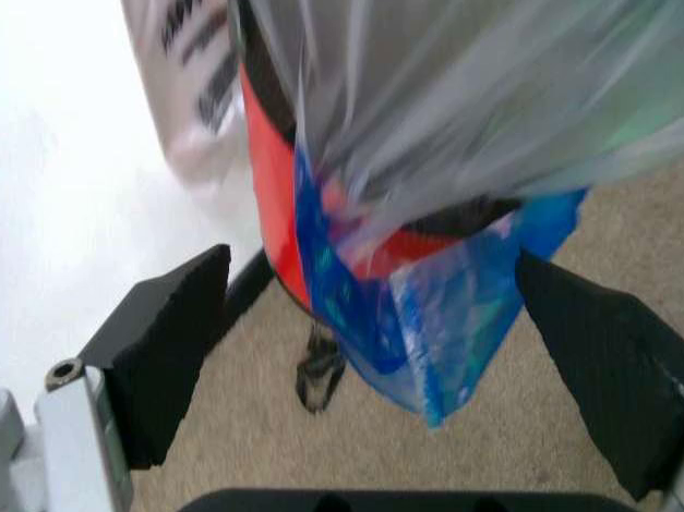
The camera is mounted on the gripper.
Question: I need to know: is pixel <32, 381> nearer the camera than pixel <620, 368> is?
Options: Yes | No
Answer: No

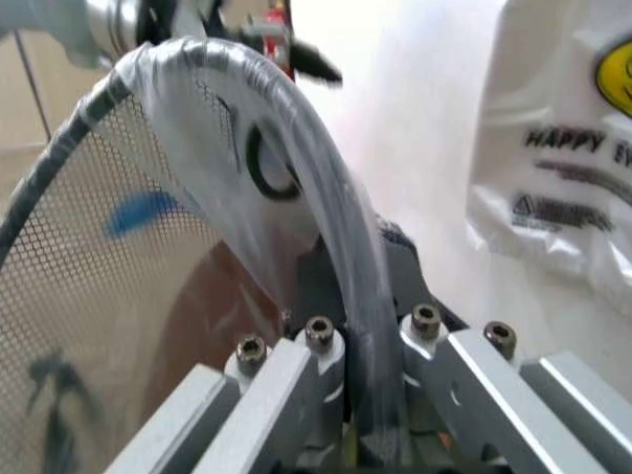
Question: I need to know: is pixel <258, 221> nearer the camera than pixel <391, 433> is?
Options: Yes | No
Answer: No

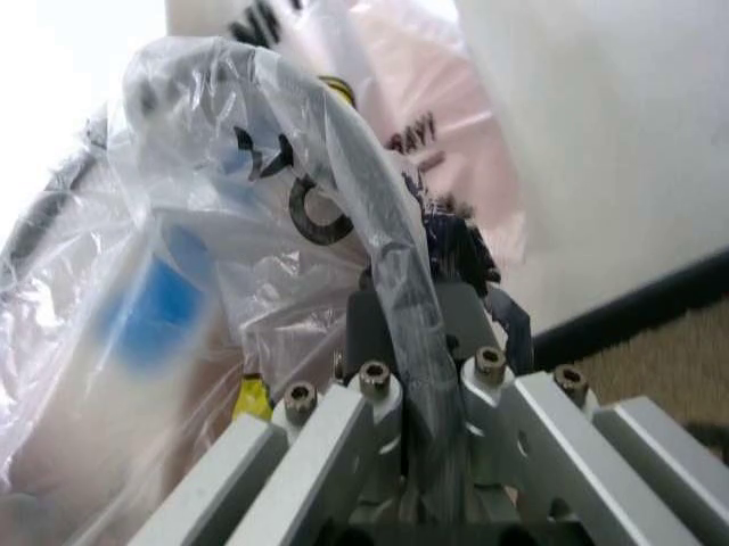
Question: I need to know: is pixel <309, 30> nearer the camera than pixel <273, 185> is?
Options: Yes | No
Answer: No

